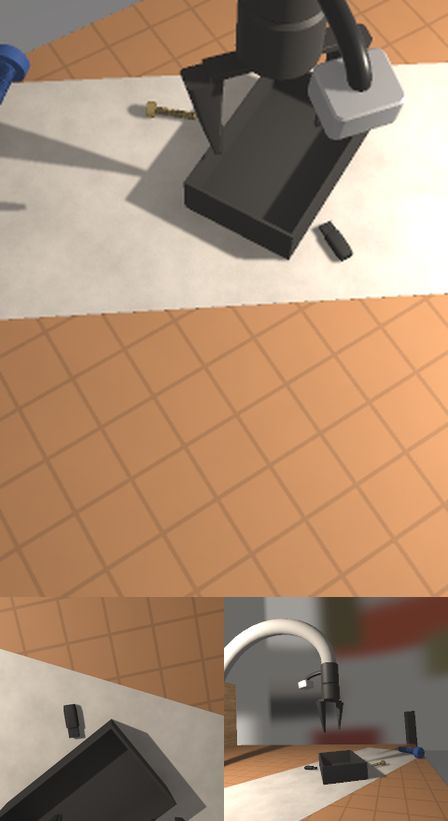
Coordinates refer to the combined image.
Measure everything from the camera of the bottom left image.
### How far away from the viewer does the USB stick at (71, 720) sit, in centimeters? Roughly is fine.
Around 25cm.

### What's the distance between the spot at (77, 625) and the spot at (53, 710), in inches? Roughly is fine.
Straight line: 4in.

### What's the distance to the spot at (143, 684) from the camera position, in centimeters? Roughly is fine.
26cm from the camera.

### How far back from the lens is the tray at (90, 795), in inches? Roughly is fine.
11in.

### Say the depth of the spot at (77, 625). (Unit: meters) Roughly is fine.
Depth: 0.25m.

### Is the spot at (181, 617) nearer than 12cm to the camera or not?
No.

